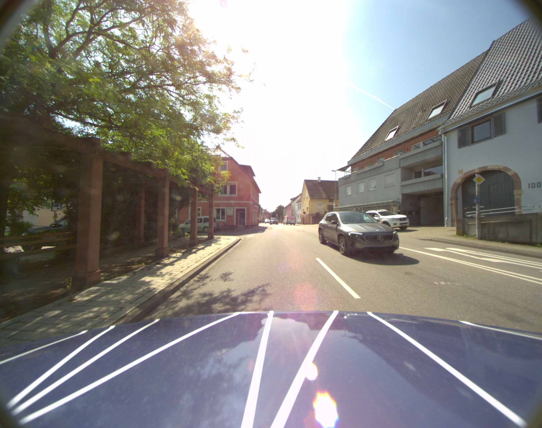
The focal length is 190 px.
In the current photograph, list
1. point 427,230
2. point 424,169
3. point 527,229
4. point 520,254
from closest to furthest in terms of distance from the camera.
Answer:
point 520,254 → point 527,229 → point 427,230 → point 424,169

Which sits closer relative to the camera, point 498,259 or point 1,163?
point 1,163

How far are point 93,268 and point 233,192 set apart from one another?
2211cm

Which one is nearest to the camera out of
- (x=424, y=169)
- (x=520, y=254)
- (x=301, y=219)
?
(x=520, y=254)

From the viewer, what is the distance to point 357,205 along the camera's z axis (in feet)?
80.7

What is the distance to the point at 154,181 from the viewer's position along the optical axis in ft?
18.9

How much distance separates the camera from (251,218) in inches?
929

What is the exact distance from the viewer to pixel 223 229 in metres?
22.5

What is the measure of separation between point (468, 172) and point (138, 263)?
787 inches

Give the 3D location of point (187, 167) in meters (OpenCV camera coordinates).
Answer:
(-2.23, -1.29, 5.00)

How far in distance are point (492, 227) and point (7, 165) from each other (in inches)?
685

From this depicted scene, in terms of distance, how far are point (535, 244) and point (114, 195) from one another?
1723 cm

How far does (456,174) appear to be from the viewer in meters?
14.0

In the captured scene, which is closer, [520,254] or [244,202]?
[520,254]

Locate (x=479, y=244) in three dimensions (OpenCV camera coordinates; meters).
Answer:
(10.11, 1.38, 9.29)

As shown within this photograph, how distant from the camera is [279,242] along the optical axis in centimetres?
1135

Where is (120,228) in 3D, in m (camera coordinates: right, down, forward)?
(-6.52, 0.54, 8.17)

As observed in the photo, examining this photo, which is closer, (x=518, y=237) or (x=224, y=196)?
(x=518, y=237)

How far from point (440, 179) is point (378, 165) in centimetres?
677

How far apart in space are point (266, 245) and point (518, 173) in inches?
596

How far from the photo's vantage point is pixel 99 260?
21.1 feet

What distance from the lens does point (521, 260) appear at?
6794 mm

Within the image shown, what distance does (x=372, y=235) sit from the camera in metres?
6.62
